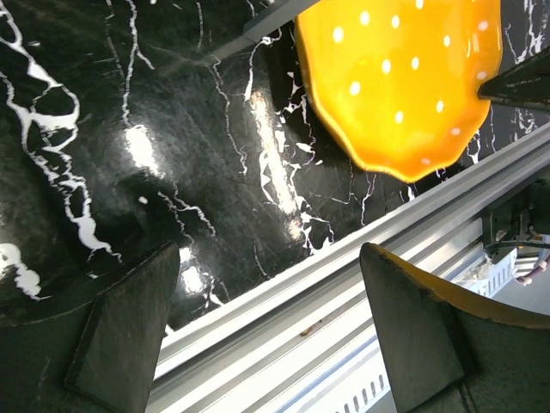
Looking through the camera, the surface at (299, 250) is about twenty-four centimetres away.
Looking through the camera, the surface at (350, 138) is about twenty-two centimetres away.
Looking through the camera, the surface at (318, 321) is about twenty-six centimetres away.
Looking through the camera, the surface at (191, 372) is about twenty-one centimetres away.
Looking through the camera, the surface at (385, 164) is about twenty-four centimetres away.
Looking through the camera, the surface at (161, 176) is about eighteen centimetres away.
The surface at (26, 171) sits fifteen centimetres from the camera.
